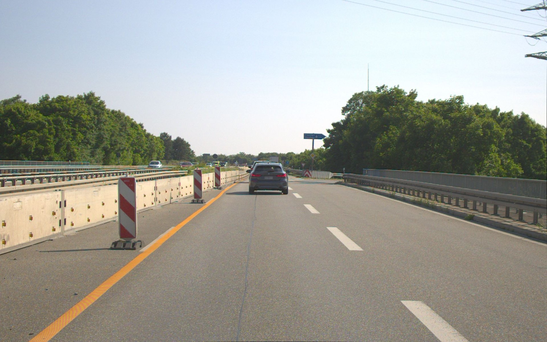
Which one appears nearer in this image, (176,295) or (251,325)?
(251,325)

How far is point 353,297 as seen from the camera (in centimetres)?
1096

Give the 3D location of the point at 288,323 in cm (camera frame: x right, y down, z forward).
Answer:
(16, 145, 913)

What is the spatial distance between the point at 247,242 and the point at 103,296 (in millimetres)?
7386

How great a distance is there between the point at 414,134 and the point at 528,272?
162 feet

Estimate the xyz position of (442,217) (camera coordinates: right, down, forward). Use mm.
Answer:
(4839, 1394, 27608)

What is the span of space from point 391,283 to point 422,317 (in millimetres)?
2622

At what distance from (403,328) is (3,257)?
25.1ft

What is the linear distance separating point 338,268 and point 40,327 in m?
5.99

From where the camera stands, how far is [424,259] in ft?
51.0

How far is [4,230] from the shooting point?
14.6 m

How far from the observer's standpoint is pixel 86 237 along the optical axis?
18.5m

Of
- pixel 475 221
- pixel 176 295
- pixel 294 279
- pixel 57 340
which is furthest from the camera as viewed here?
pixel 475 221

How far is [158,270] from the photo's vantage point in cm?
1322

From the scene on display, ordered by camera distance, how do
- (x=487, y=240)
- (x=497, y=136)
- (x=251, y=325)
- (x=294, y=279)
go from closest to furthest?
(x=251, y=325) < (x=294, y=279) < (x=487, y=240) < (x=497, y=136)

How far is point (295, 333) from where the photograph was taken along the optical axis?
8.63 m

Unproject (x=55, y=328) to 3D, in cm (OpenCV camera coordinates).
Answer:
(-188, 139, 850)

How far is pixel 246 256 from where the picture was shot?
15255 millimetres

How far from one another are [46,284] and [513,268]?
22.2 ft

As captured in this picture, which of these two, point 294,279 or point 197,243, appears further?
point 197,243

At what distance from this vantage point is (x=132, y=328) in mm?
8589

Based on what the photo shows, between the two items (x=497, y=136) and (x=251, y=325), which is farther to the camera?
(x=497, y=136)

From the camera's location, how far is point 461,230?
22.4m
